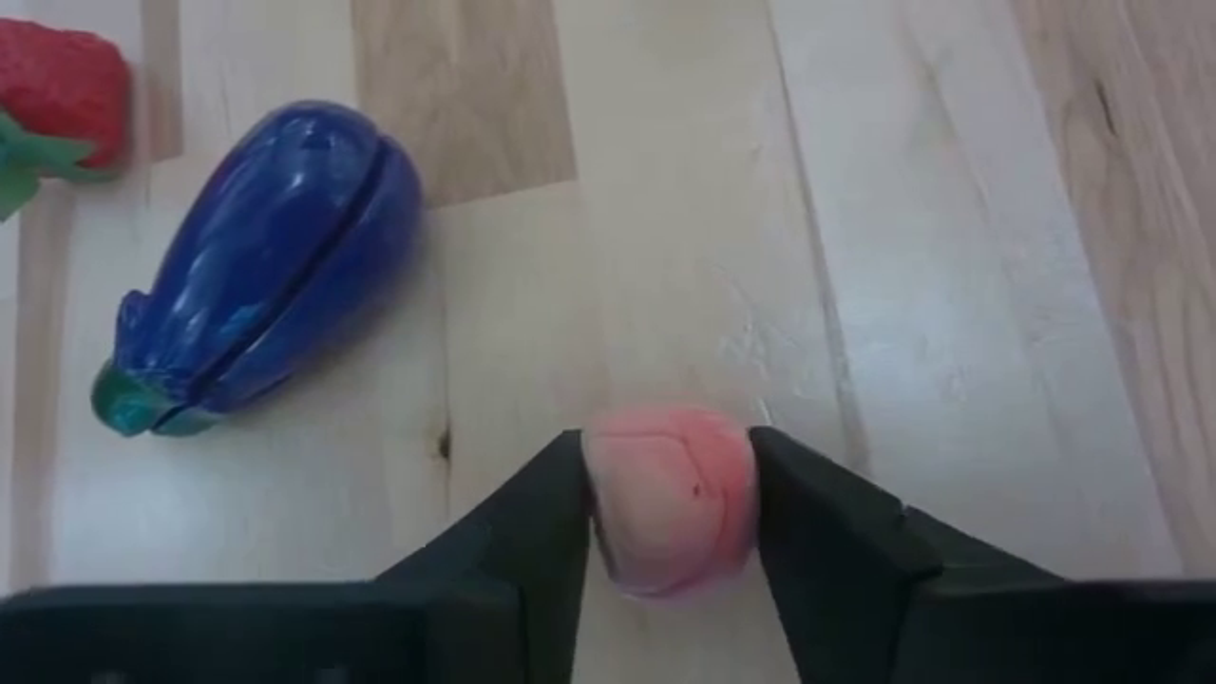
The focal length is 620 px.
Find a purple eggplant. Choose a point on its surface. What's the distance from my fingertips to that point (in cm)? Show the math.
Where the fingertips would meet: at (671, 450), depth ≈ 10.9 cm
Purple eggplant: at (266, 257), depth ≈ 9.7 cm
Forward = object depth - fingertip depth = 9.7 - 10.9 = -1.2 cm
Right of the fingertips ≈ -6.5 cm
Down from the fingertips ≈ -3.2 cm
Distance = sqrt(forward^2 + right^2 + down^2) = sqrt((-1.2)^2 + (-6.5)^2 + (-3.2)^2) = 7.3 cm
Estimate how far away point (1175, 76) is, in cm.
10.7
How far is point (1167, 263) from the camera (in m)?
0.103
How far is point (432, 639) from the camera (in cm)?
3.9
